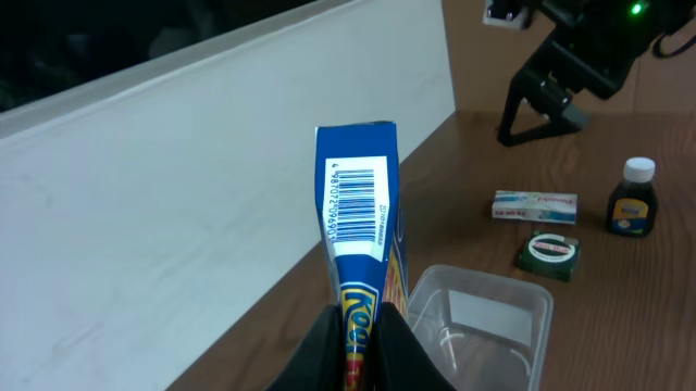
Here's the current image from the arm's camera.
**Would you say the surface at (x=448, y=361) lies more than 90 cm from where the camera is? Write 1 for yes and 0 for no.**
0

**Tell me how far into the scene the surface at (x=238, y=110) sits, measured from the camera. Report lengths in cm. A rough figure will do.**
50 cm

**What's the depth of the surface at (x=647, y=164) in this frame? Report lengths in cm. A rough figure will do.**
44 cm

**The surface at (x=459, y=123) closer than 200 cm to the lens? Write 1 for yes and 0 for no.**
1

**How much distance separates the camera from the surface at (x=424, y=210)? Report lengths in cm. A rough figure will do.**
67 cm

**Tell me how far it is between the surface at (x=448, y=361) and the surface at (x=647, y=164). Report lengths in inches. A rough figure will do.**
14 in

